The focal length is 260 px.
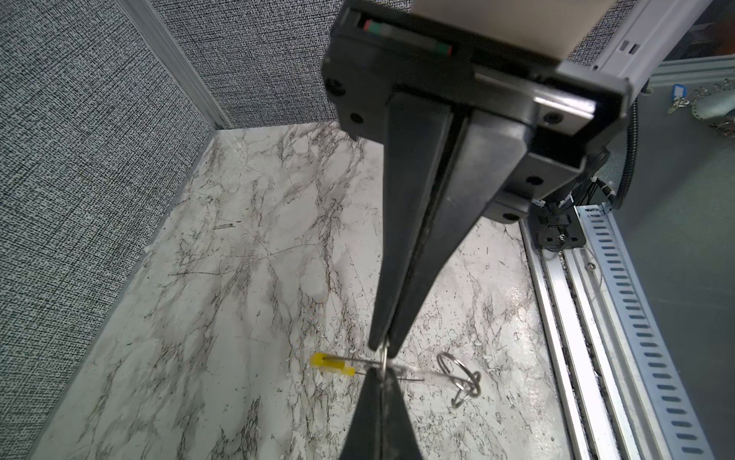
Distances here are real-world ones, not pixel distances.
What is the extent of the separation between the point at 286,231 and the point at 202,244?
17.4 centimetres

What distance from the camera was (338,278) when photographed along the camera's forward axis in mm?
425

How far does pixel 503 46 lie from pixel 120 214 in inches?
27.29

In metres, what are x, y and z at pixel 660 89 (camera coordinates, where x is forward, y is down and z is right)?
(0.529, -0.286, 0.580)

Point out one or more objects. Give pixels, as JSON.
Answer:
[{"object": "yellow sleeve", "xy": [332, 364]}]

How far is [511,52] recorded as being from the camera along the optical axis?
82 mm

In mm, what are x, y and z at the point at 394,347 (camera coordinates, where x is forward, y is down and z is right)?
(88, 35, 5)

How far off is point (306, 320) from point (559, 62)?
39.9cm

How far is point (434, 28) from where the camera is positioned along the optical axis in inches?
3.25

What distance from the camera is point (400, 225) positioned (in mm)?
82

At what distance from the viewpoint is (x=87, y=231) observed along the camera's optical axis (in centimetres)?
45.8

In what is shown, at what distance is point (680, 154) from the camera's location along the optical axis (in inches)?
17.61

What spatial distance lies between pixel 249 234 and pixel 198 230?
119 mm

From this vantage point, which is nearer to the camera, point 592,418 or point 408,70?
point 408,70

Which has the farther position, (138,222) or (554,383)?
(138,222)

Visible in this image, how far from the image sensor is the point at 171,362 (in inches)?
15.60

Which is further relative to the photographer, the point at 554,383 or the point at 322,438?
the point at 554,383

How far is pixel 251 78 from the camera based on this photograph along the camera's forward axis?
64.0 cm
